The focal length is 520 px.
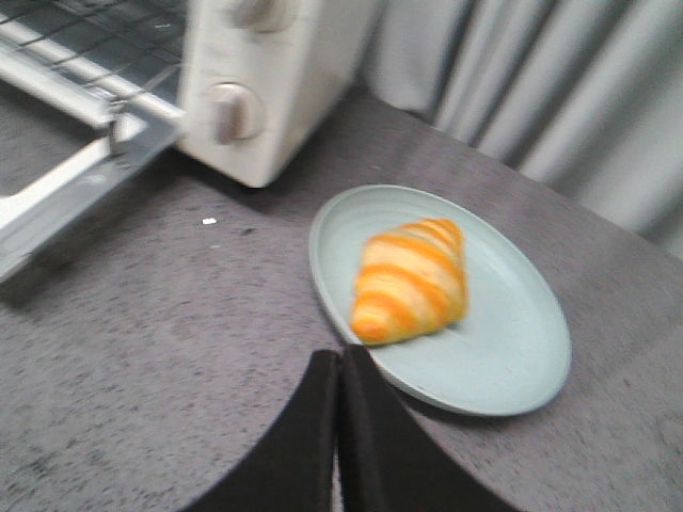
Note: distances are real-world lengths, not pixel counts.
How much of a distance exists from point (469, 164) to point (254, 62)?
0.319 metres

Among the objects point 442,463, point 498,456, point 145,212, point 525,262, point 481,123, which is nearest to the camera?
point 442,463

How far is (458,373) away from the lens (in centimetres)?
35.2

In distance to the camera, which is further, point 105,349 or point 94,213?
point 94,213

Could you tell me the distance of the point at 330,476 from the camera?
6.9cm

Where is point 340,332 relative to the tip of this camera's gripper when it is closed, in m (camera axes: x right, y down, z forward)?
(-0.003, 0.022, 0.205)

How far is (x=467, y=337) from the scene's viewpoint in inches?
14.99

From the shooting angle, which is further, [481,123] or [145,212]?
[481,123]

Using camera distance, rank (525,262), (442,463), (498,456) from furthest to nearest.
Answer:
(525,262) > (498,456) > (442,463)

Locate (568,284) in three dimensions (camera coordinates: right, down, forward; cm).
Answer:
(20.4, 3.6, 48.2)

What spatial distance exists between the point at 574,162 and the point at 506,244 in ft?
0.784

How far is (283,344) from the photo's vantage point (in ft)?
1.063

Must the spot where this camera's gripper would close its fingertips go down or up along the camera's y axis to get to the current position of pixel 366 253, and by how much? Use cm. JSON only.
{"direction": "up", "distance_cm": 2.6}

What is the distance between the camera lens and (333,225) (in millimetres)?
397

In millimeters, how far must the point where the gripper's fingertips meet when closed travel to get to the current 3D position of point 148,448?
180

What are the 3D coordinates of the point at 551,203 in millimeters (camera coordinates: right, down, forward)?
(226, -46, 577)

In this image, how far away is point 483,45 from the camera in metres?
0.552

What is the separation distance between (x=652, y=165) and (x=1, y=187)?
0.617 meters

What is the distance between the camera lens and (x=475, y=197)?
0.527 meters

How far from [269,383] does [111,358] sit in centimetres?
8.5

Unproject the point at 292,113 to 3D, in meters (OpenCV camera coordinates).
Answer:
(-0.034, -0.085, 0.339)

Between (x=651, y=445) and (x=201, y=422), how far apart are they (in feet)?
1.036

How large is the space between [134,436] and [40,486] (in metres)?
0.043

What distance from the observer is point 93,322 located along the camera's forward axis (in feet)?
0.941

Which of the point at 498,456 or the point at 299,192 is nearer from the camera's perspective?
the point at 498,456

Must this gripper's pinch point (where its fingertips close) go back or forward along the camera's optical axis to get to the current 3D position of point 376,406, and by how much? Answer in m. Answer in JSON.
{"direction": "back", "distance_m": 0.031}

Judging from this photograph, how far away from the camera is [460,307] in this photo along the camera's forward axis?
358mm
